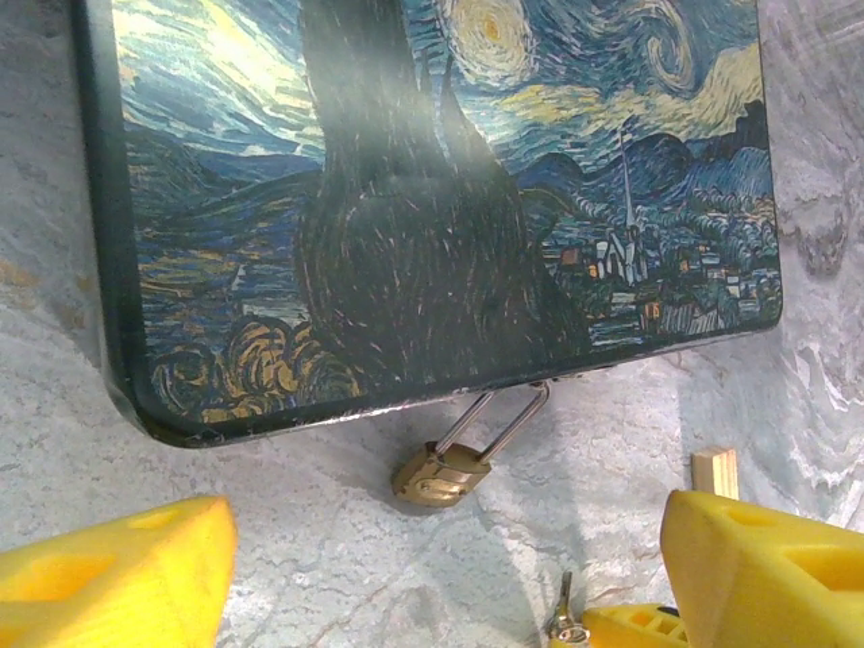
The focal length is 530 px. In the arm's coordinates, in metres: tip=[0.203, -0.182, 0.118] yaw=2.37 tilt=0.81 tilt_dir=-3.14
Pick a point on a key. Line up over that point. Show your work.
Key: pixel (563, 612)
Spot straight below the gripper: (256, 451)
Gap right in the picture ≈ 0.151 m
Gap up in the picture ≈ -0.092 m
Picture right, in the arm's axes = (cos(yaw), sin(yaw)) = (cos(2.37), sin(2.37)) = (-0.717, 0.697)
Picture up, in the arm's axes = (-sin(yaw), cos(yaw)) = (-0.697, -0.717)
Move = gap right × picture right + gap up × picture up = 0.151 × (-0.717, 0.697) + (-0.092) × (-0.697, -0.717) = (-0.044, 0.171) m
Goal = tip + move = (0.203, -0.182) + (-0.044, 0.171) = (0.159, -0.011) m
Length of the move = √((-0.044)² + 0.171²) = 0.177 m
Lined up already (within 0.02 m)? 0.177 ≥ 0.02, so no
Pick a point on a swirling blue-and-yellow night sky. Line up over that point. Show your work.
Swirling blue-and-yellow night sky: pixel (594, 54)
Spot straight below the gripper: (256, 451)
Gap right in the picture ≈ 0.067 m
Gap up in the picture ≈ 0.119 m
Picture right, in the arm's axes = (cos(yaw), sin(yaw)) = (cos(2.37), sin(2.37)) = (-0.717, 0.697)
Picture up, in the arm's axes = (-sin(yaw), cos(yaw)) = (-0.697, -0.717)
Move = gap right × picture right + gap up × picture up = 0.067 × (-0.717, 0.697) + 0.119 × (-0.697, -0.717) = (-0.131, -0.039) m
Goal = tip + move = (0.203, -0.182) + (-0.131, -0.039) = (0.072, -0.221) m
Length of the move = √((-0.131)² + (-0.039)²) = 0.137 m
Lined up already (within 0.02 m)? 0.137 ≥ 0.02, so no
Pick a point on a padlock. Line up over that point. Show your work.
Padlock: pixel (443, 471)
Spot straight below the gripper: (256, 451)
Gap right in the picture ≈ 0.060 m
Gap up in the picture ≈ -0.010 m
Picture right, in the arm's axes = (cos(yaw), sin(yaw)) = (cos(2.37), sin(2.37)) = (-0.717, 0.697)
Picture up, in the arm's axes = (-sin(yaw), cos(yaw)) = (-0.697, -0.717)
Move = gap right × picture right + gap up × picture up = 0.060 × (-0.717, 0.697) + (-0.010) × (-0.697, -0.717) = (-0.036, 0.049) m
Goal = tip + move = (0.203, -0.182) + (-0.036, 0.049) = (0.167, -0.133) m
Length of the move = √((-0.036)² + 0.049²) = 0.061 m
Lined up already (within 0.02 m)? 0.061 ≥ 0.02, so no
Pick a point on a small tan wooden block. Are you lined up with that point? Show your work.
Small tan wooden block: pixel (714, 471)
Spot straight below the gripper: (256, 451)
Gap right in the picture ≈ 0.271 m
Gap up in the picture ≈ -0.035 m
Picture right, in the arm's axes = (cos(yaw), sin(yaw)) = (cos(2.37), sin(2.37)) = (-0.717, 0.697)
Picture up, in the arm's axes = (-sin(yaw), cos(yaw)) = (-0.697, -0.717)
Move = gap right × picture right + gap up × picture up = 0.271 × (-0.717, 0.697) + (-0.035) × (-0.697, -0.717) = (-0.170, 0.214) m
Goal = tip + move = (0.203, -0.182) + (-0.170, 0.214) = (0.033, 0.032) m
Length of the move = √((-0.170)² + 0.214²) = 0.273 m
Lined up (within 0.02 m)? 0.273 ≥ 0.02, so no
